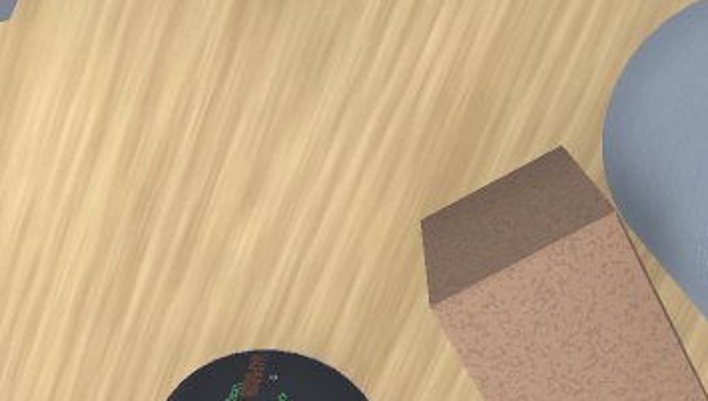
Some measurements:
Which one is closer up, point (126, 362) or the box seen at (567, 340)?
The box seen at (567, 340).
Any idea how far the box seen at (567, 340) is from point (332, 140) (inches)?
3.9 in.
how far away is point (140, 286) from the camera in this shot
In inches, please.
11.6 in.
